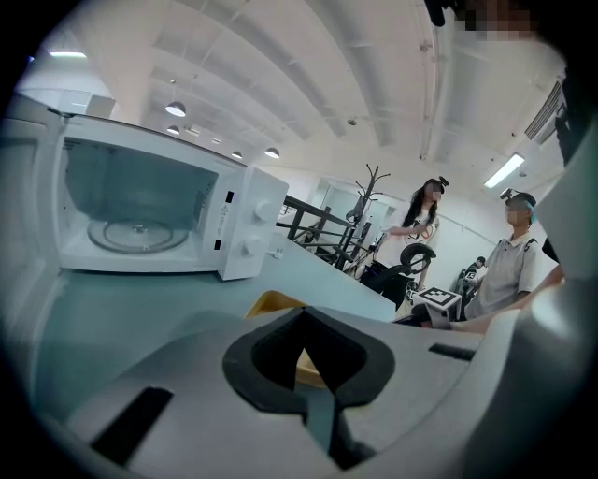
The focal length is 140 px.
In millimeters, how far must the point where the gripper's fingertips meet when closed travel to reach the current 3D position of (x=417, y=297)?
196

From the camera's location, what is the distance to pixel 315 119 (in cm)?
323.5

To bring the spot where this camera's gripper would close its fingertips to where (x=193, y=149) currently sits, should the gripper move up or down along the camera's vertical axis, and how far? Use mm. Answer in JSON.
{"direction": "up", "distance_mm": 196}

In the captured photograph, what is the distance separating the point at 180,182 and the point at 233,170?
0.273m

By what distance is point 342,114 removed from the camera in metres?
2.764

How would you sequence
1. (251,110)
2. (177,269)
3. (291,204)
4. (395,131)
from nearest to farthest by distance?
1. (177,269)
2. (291,204)
3. (395,131)
4. (251,110)

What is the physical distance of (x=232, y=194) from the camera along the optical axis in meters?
0.253

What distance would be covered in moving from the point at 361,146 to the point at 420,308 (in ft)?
15.746

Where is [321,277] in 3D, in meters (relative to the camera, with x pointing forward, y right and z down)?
(0.546, 0.088, 0.153)

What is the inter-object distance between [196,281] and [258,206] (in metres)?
0.210

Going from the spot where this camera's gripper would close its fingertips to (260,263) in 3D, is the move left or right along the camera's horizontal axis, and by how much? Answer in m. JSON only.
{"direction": "left", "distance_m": 0.104}

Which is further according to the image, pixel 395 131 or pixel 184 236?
pixel 395 131

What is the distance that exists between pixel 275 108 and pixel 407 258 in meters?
4.591

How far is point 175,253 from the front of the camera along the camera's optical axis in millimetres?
236

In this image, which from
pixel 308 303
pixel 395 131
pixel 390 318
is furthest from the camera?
pixel 395 131

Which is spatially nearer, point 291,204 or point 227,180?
point 227,180

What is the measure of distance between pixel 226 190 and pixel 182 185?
26.3 centimetres

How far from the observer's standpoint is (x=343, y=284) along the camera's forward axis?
1.811ft

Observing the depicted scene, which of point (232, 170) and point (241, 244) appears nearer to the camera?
point (232, 170)

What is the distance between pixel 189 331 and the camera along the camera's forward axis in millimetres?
158

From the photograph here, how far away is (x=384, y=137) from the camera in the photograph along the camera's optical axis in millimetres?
2990

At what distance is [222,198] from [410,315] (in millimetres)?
370

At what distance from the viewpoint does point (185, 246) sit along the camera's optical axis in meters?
0.271

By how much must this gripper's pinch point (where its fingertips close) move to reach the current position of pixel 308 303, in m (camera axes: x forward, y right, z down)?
(0.239, 0.016, 0.115)

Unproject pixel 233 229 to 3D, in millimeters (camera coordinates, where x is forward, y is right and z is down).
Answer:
(259, -128, -17)

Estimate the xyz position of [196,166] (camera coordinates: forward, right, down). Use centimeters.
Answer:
(18.8, -16.9, -12.0)

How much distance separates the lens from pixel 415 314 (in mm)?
156
